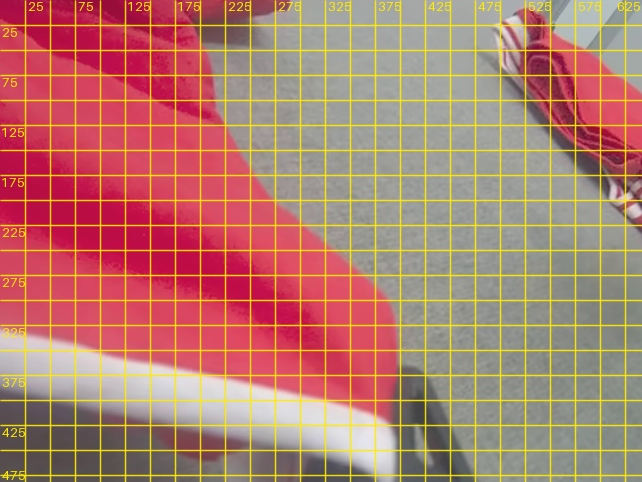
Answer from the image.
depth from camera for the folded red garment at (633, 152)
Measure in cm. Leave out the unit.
33

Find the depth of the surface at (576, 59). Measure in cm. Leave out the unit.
38

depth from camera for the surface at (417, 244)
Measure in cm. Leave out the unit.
24

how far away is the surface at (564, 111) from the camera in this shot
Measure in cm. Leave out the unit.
36

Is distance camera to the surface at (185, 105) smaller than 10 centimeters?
no

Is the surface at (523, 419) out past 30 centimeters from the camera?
no

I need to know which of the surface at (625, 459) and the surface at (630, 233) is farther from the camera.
surface at (630, 233)

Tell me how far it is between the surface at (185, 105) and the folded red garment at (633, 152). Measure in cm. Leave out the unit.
25

